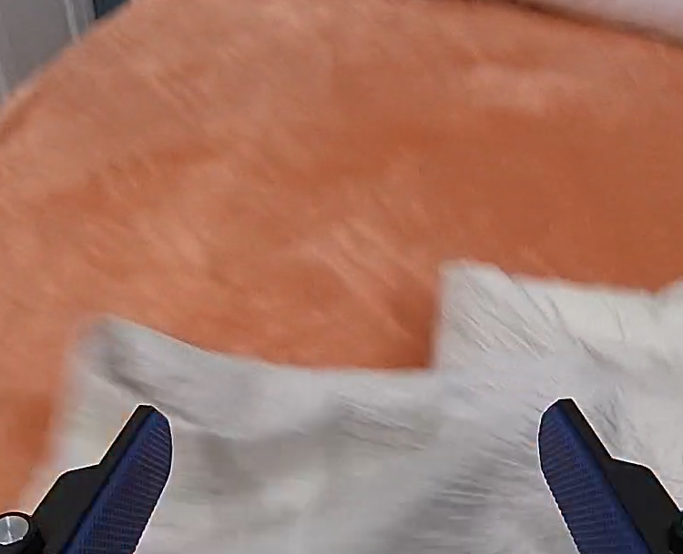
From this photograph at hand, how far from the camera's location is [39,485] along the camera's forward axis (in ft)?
0.794

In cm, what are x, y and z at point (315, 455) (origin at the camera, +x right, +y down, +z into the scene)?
(-1.2, 7.9, 24.4)

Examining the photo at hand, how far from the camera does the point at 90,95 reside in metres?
0.546

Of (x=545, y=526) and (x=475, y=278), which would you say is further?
(x=475, y=278)

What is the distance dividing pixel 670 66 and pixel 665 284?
46.9cm

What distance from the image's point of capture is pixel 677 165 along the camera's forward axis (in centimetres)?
45.8

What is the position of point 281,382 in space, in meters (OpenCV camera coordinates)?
(-0.029, 0.051, 0.268)

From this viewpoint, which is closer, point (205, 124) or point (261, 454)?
point (261, 454)

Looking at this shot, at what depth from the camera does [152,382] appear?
10.66 inches

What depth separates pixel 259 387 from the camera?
0.266 meters

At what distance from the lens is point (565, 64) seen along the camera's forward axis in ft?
1.998

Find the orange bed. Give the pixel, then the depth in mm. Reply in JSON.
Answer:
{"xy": [264, 166], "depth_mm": 443}

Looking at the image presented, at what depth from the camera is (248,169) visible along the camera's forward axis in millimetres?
440

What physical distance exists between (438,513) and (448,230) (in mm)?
215

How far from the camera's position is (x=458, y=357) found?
0.283 meters

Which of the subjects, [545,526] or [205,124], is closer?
[545,526]

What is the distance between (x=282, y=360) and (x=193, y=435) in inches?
3.07

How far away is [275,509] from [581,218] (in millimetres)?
305
